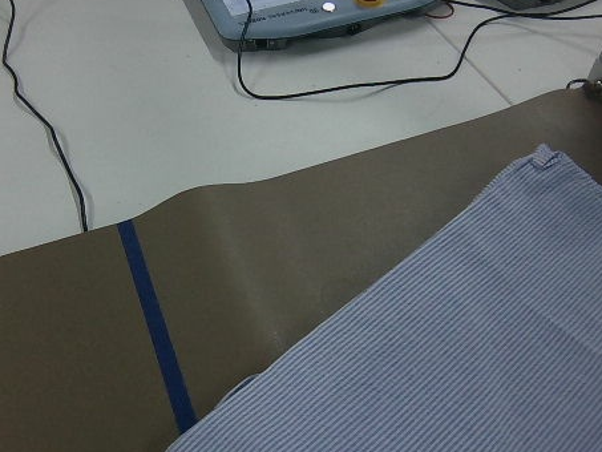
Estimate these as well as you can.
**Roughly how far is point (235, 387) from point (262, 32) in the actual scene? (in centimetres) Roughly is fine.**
47 cm.

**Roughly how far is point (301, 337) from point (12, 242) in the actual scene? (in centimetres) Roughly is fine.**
31 cm.

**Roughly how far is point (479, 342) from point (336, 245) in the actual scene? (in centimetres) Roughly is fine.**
10 cm.

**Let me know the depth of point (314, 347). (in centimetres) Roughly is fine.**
34 cm.

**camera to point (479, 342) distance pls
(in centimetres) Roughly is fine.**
34 cm.

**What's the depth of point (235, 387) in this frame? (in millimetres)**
322 mm.

